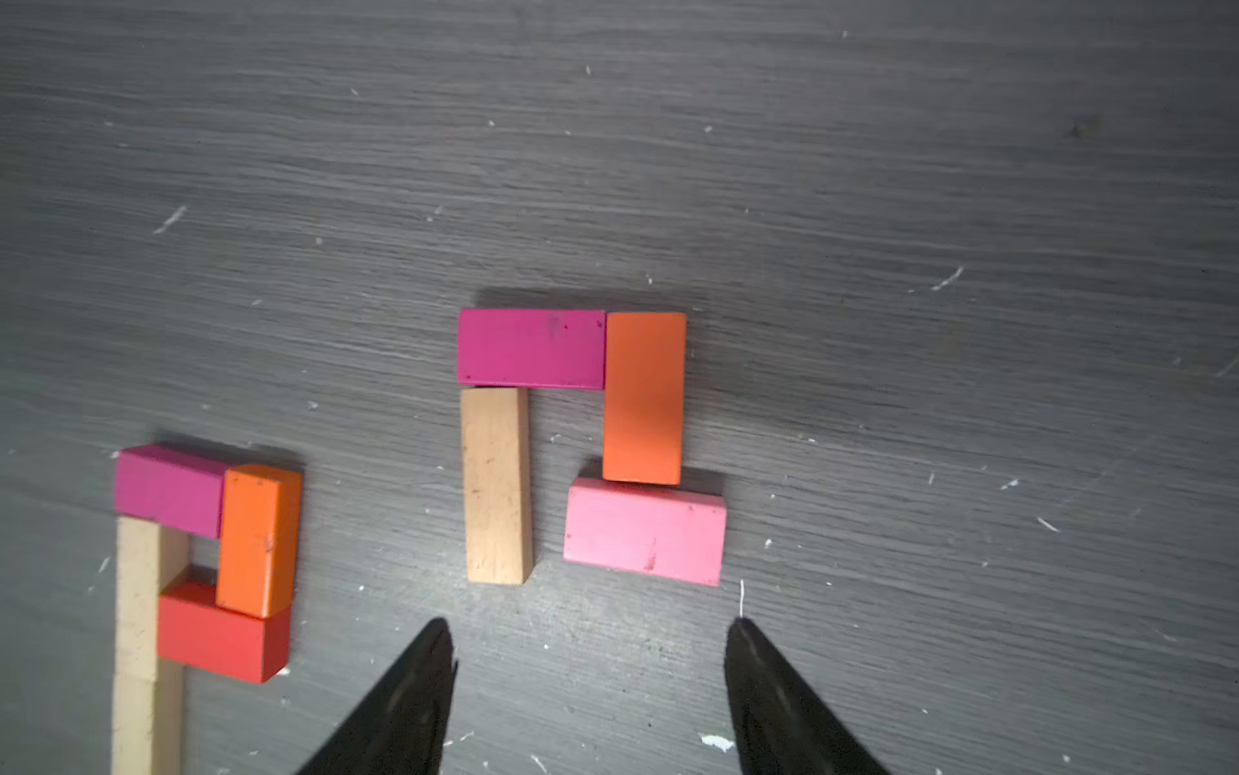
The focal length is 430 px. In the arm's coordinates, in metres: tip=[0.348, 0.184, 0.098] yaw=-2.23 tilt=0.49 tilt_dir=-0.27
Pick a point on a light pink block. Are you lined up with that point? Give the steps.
Light pink block: pixel (646, 534)
Spot straight below the gripper: (637, 531)
Offset right in the image: about 0.003 m
Offset up in the image: about -0.001 m
Image right, in the arm's axes = (cos(yaw), sin(yaw)) = (cos(-2.23), sin(-2.23)) = (-0.612, -0.790)
Image up, in the arm's axes = (-sin(yaw), cos(yaw)) = (0.790, -0.612)
Move = offset right * image right + offset up * image up = 0.003 * (-0.612, -0.790) + (-0.001) * (0.790, -0.612) = (-0.003, -0.002) m
Goal = tip + move = (0.348, 0.184) + (-0.003, -0.002) = (0.345, 0.182) m
Length of the move = sqrt((-0.003)^2 + (-0.002)^2) = 0.004 m
Lined up (within 0.02 m)? 0.004 < 0.02, so yes
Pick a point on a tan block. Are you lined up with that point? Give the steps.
Tan block: pixel (498, 485)
Spot straight below the gripper: (637, 531)
Offset right in the image: about -0.056 m
Offset up in the image: about 0.014 m
Image right, in the arm's axes = (cos(yaw), sin(yaw)) = (cos(-2.23), sin(-2.23)) = (-0.612, -0.790)
Image up, in the arm's axes = (-sin(yaw), cos(yaw)) = (0.790, -0.612)
Move = offset right * image right + offset up * image up = -0.056 * (-0.612, -0.790) + 0.014 * (0.790, -0.612) = (0.045, 0.036) m
Goal = tip + move = (0.348, 0.184) + (0.045, 0.036) = (0.393, 0.220) m
Length of the move = sqrt(0.045^2 + 0.036^2) = 0.058 m
Lined up (within 0.02 m)? 0.058 >= 0.02, so no
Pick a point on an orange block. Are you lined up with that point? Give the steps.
Orange block: pixel (643, 394)
Spot straight below the gripper: (637, 531)
Offset right in the image: about 0.002 m
Offset up in the image: about 0.048 m
Image right, in the arm's axes = (cos(yaw), sin(yaw)) = (cos(-2.23), sin(-2.23)) = (-0.612, -0.790)
Image up, in the arm's axes = (-sin(yaw), cos(yaw)) = (0.790, -0.612)
Move = offset right * image right + offset up * image up = 0.002 * (-0.612, -0.790) + 0.048 * (0.790, -0.612) = (0.037, -0.031) m
Goal = tip + move = (0.348, 0.184) + (0.037, -0.031) = (0.385, 0.153) m
Length of the move = sqrt(0.037^2 + (-0.031)^2) = 0.048 m
Lined up (within 0.02 m)? 0.048 >= 0.02, so no
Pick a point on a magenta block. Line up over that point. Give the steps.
Magenta block: pixel (532, 346)
Spot straight below the gripper: (637, 531)
Offset right in the image: about -0.040 m
Offset up in the image: about 0.065 m
Image right, in the arm's axes = (cos(yaw), sin(yaw)) = (cos(-2.23), sin(-2.23)) = (-0.612, -0.790)
Image up, in the arm's axes = (-sin(yaw), cos(yaw)) = (0.790, -0.612)
Move = offset right * image right + offset up * image up = -0.040 * (-0.612, -0.790) + 0.065 * (0.790, -0.612) = (0.076, -0.008) m
Goal = tip + move = (0.348, 0.184) + (0.076, -0.008) = (0.424, 0.176) m
Length of the move = sqrt(0.076^2 + (-0.008)^2) = 0.076 m
Lined up before moving (within 0.02 m)? 0.076 >= 0.02, so no
